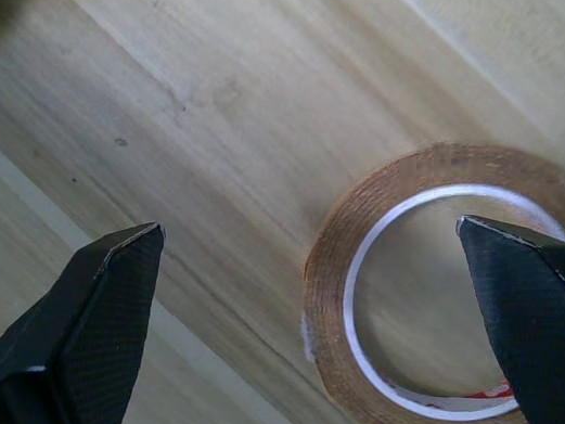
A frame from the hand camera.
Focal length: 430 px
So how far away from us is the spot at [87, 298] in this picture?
0.065 metres

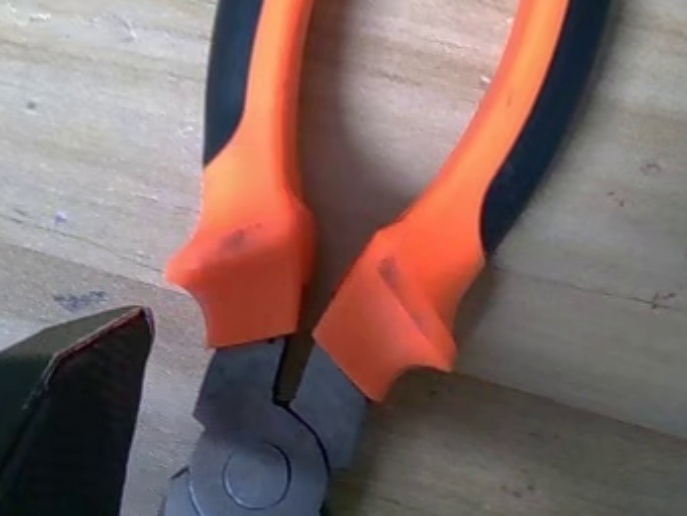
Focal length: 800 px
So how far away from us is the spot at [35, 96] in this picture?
0.132 metres

